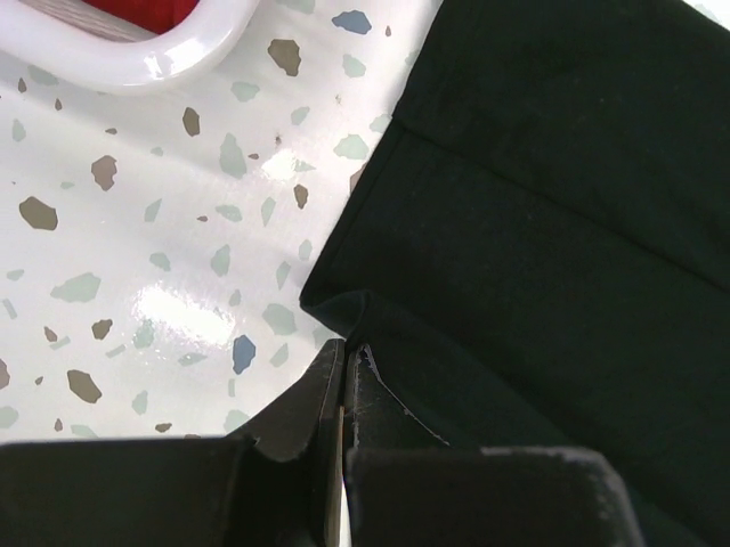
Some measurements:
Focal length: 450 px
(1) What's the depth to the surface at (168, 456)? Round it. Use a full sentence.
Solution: The distance between the lens and the surface at (168, 456) is 3 cm.
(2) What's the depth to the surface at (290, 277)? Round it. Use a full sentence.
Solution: The distance from the camera to the surface at (290, 277) is 24 cm.
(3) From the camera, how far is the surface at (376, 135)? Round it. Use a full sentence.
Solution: In camera coordinates, the surface at (376, 135) has a depth of 24 cm.
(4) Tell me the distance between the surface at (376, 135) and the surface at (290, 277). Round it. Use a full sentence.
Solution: The vector from the surface at (376, 135) to the surface at (290, 277) has a length of 9 cm.
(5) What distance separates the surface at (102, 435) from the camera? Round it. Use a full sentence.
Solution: In camera coordinates, the surface at (102, 435) has a depth of 24 cm.
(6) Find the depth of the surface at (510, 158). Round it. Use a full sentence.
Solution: The distance from the camera to the surface at (510, 158) is 24 cm.
